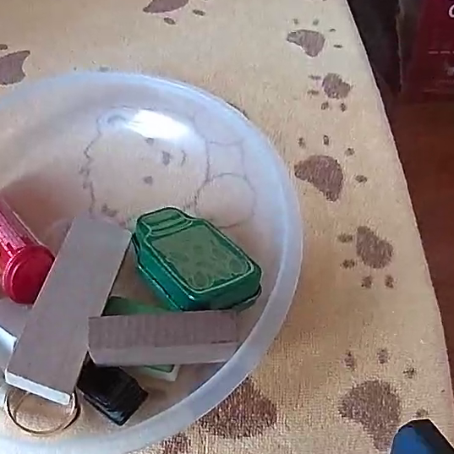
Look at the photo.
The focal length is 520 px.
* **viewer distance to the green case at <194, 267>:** 0.230 m
